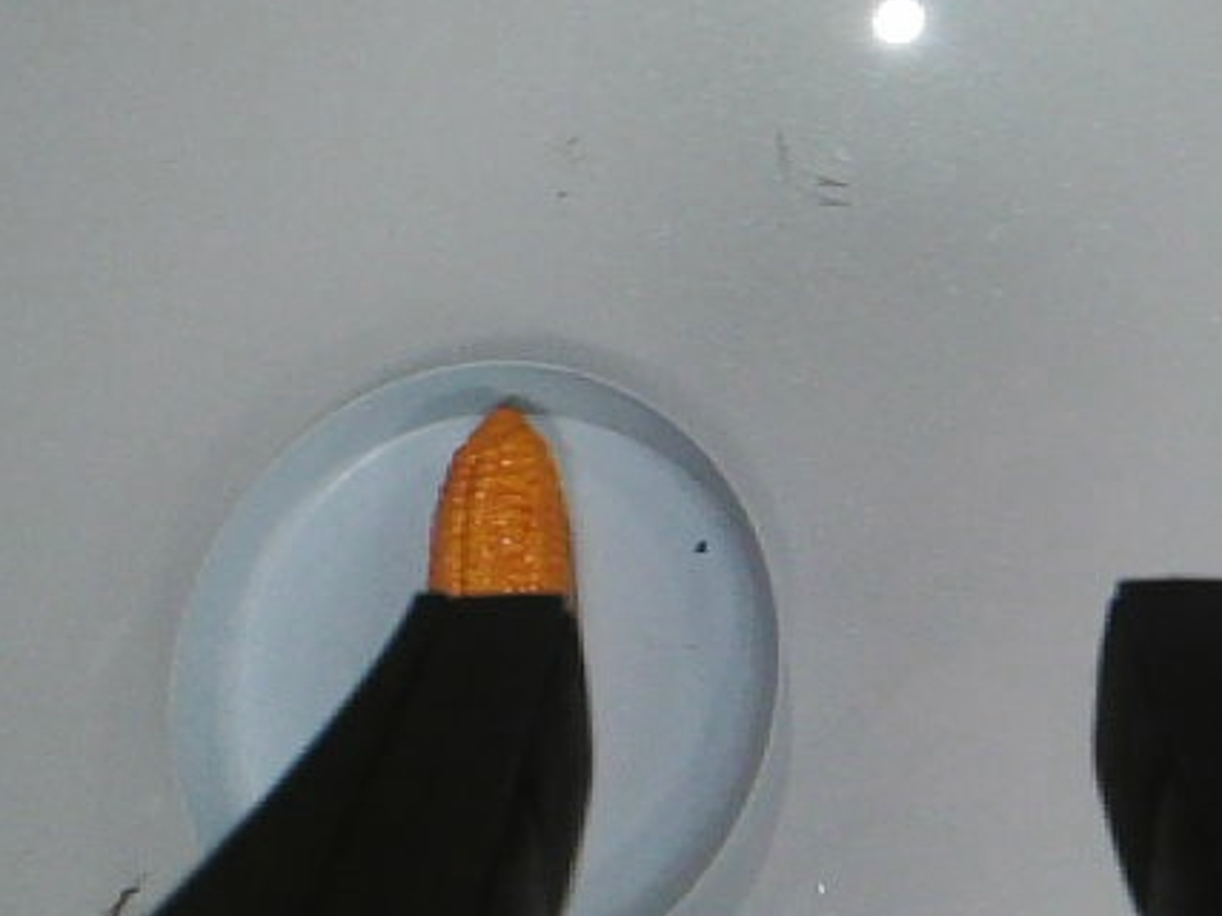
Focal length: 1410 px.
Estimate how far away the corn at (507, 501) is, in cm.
41.1
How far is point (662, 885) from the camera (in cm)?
41.4
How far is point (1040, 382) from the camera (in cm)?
44.8
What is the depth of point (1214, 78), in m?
0.472
